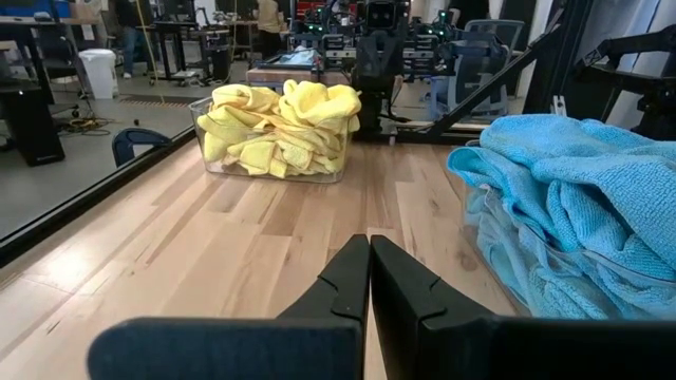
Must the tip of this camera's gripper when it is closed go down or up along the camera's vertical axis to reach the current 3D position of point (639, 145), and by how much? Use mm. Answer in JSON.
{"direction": "up", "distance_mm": 62}

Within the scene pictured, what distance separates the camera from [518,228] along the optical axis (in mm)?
281

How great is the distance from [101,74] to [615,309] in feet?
16.660

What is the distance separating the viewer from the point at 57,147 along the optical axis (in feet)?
9.195

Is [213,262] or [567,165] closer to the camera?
[567,165]

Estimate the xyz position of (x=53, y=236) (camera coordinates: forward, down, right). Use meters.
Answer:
(0.387, 0.050, -0.329)

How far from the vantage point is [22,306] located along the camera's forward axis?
293mm

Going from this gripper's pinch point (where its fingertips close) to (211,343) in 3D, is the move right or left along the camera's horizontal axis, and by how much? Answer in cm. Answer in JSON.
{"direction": "left", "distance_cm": 2.3}

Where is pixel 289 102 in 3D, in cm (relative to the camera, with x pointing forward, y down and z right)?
(51.0, -13.5, -7.5)

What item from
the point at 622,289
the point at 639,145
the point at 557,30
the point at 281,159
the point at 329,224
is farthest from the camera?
the point at 557,30

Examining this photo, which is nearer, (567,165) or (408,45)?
(567,165)

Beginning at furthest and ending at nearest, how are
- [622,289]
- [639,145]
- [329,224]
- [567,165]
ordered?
[329,224] → [639,145] → [567,165] → [622,289]

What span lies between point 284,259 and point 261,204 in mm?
131

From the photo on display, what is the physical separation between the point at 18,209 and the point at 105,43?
3.003 m

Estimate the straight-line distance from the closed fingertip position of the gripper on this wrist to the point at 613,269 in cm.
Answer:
20.0

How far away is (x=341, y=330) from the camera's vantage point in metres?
0.035

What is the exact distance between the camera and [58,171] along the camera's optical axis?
2.580m

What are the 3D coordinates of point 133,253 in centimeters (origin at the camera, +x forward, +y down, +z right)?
(36.4, 6.5, -22.2)

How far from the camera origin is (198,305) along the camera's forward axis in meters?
0.302

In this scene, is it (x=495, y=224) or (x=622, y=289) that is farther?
(x=495, y=224)

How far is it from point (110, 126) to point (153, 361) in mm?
4197

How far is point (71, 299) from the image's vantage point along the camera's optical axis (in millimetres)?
302

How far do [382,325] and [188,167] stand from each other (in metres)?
0.570

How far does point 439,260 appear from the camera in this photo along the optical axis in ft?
1.220

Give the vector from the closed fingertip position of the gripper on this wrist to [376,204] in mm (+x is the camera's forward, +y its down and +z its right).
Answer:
(374, -4, 41)

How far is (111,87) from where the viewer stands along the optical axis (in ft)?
13.536

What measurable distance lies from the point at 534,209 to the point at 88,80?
505.9 cm
